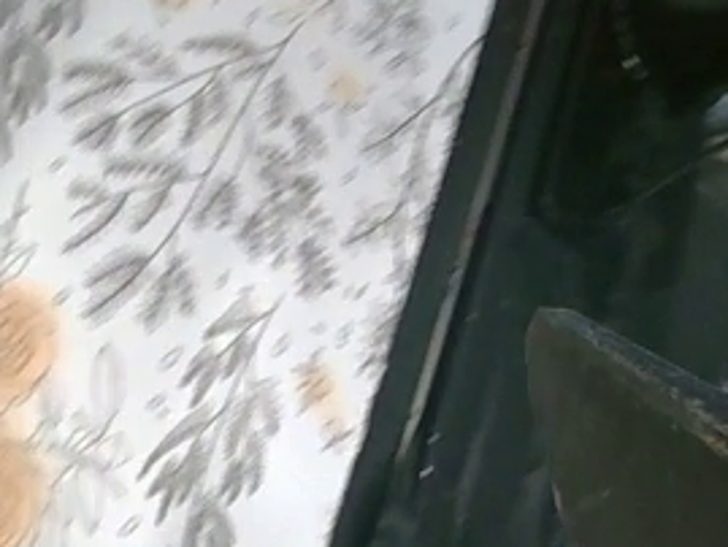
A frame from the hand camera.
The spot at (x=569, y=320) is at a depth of 142 mm.
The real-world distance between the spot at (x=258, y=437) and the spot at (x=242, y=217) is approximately 66 mm.
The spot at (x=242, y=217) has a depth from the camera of 324 mm.
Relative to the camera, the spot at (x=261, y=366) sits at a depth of 321 mm.
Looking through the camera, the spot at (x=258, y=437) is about 317 mm away.
